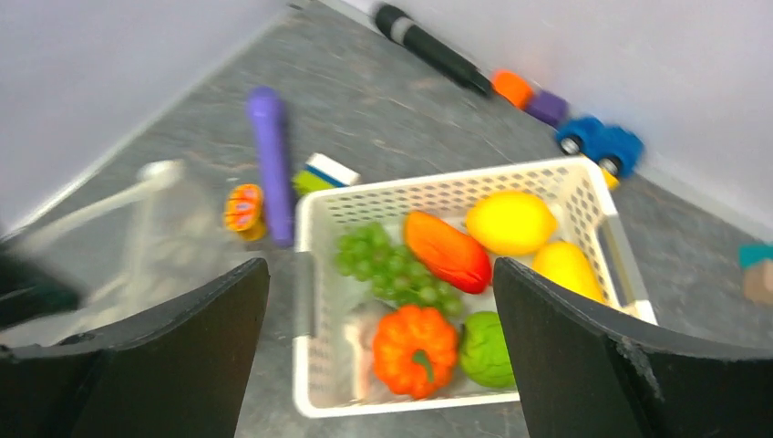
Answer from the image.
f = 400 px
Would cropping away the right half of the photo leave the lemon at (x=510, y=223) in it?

no

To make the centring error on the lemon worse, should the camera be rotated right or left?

left

